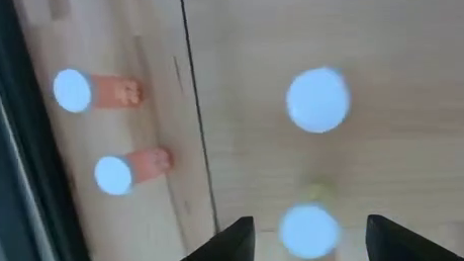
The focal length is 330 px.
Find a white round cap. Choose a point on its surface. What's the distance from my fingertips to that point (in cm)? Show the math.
Where the fingertips would meet: at (310, 231), depth ≈ 11.0 cm
White round cap: at (318, 96), depth ≈ 13.2 cm
Ahead = object depth - fingertip depth = 13.2 - 11.0 = 2.2 cm
Right of the fingertips ≈ 0.6 cm
Down from the fingertips ≈ -5.0 cm
Straight-line distance = √(ahead² + right² + down²) = √(2.2² + 0.6² + (-5.0)²) = 5.5 cm
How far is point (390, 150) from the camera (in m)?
0.191
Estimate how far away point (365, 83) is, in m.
0.185
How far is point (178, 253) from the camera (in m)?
0.284
